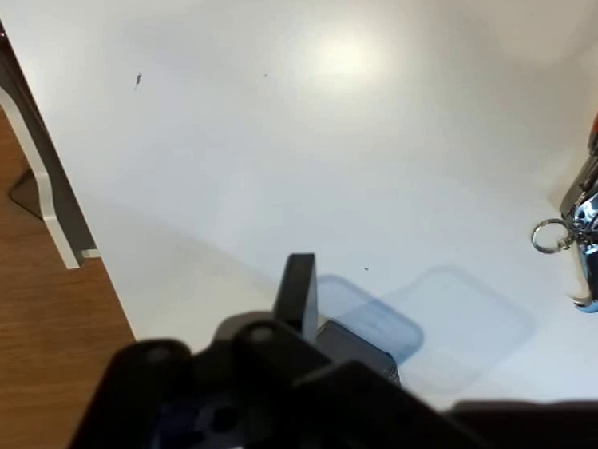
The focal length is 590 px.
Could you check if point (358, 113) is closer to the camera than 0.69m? yes
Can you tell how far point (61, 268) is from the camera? 1.49m
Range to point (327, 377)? 0.10m
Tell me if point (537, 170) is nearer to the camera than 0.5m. yes
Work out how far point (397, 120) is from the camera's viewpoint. 0.34m
